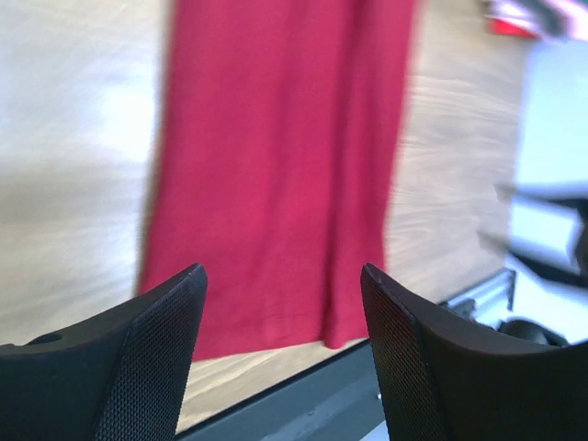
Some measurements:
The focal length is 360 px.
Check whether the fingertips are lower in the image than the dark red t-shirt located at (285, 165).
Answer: yes
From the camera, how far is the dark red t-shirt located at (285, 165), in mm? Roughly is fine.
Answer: 299 millimeters
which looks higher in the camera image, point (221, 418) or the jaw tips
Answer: the jaw tips
